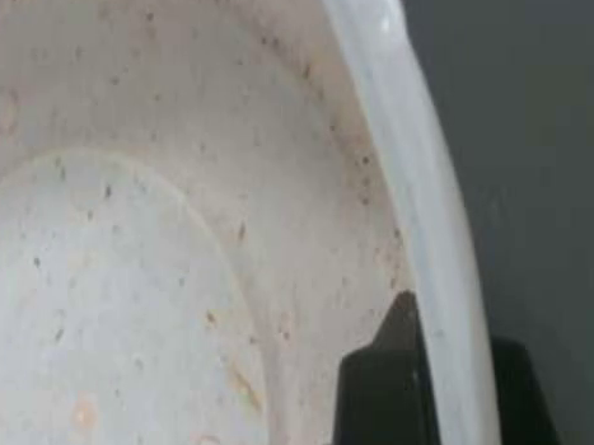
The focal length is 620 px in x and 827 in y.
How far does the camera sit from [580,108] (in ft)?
0.468

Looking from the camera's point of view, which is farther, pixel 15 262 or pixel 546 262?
pixel 15 262

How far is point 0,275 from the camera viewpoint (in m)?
0.192

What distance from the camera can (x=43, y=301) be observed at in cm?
18.8

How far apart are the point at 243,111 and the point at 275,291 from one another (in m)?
0.037

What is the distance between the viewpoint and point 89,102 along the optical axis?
7.22 inches

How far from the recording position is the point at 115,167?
0.604 ft

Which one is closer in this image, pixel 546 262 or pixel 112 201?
pixel 546 262

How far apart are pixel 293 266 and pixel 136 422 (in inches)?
2.22

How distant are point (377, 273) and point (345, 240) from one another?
11 mm

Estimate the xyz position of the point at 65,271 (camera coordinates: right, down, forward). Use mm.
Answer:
(-66, 11, 187)

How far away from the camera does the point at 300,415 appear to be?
0.547 ft

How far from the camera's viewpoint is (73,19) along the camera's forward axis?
178mm

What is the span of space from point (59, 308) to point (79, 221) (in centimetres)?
2.0

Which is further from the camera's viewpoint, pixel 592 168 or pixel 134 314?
pixel 134 314

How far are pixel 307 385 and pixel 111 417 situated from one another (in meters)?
0.057

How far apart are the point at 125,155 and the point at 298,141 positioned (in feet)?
0.170

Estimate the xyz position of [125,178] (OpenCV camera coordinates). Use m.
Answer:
(-0.048, -0.009, 0.183)

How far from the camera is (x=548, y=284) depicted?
146 mm

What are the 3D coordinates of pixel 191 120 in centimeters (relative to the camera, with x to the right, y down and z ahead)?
(-2.8, -2.1, 17.5)

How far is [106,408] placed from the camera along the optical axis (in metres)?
0.181
